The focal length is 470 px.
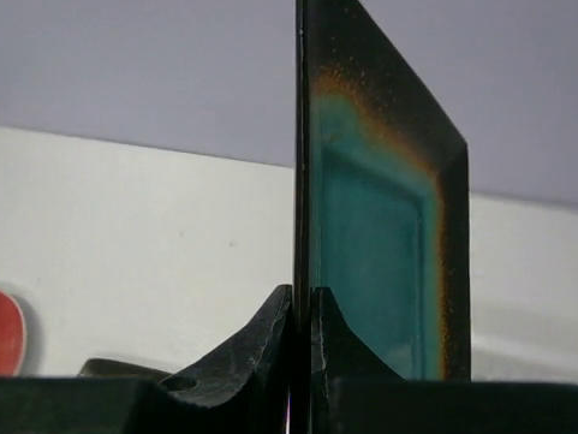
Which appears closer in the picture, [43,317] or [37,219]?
[43,317]

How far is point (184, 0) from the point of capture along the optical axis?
516mm

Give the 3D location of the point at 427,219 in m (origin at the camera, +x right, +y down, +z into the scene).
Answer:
(0.075, 0.001, 0.253)

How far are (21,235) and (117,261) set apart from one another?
7.28 inches

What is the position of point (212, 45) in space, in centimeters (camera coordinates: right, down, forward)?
(-8.9, -20.0, 56.4)

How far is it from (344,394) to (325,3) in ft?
0.427

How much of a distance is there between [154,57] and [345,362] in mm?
602

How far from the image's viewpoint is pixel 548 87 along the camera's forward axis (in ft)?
1.546

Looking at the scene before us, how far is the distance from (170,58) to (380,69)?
48.4cm

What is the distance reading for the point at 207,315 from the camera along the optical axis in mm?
646

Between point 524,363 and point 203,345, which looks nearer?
point 524,363

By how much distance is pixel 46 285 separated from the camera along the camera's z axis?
718mm

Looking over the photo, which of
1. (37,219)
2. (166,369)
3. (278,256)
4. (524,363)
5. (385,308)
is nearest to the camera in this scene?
(385,308)

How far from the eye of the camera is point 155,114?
0.727m

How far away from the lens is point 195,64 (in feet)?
1.978

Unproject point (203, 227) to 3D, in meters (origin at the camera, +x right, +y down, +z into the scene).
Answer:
(-0.126, 0.017, 0.715)

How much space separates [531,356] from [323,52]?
14.94 inches

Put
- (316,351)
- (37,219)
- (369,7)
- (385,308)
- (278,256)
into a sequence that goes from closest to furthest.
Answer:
(316,351) → (385,308) → (369,7) → (278,256) → (37,219)

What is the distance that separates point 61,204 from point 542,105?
71.4 centimetres

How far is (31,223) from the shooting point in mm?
784

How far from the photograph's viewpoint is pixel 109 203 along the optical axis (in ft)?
2.533

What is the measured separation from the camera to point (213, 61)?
58.9 cm

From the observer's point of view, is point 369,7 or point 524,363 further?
point 369,7
